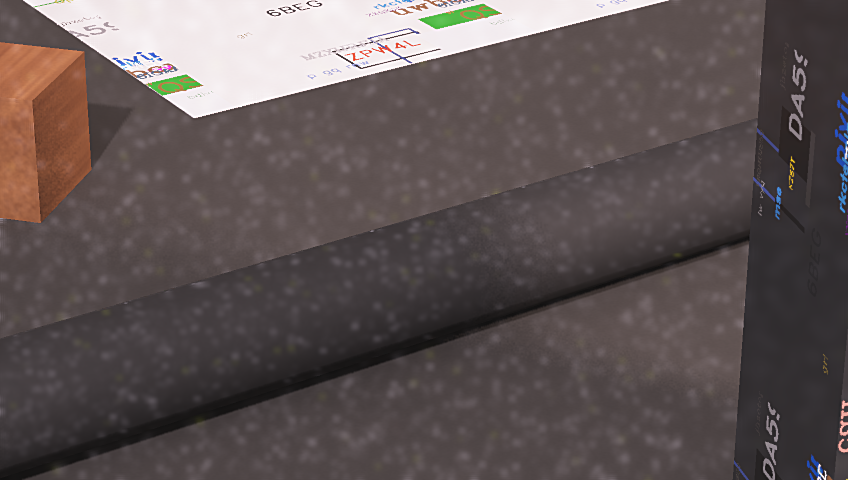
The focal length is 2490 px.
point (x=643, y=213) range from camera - 52.4 cm
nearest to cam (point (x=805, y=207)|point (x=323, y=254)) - Point (x=805, y=207)
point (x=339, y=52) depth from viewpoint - 65.4 cm
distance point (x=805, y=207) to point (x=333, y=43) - 29.3 cm
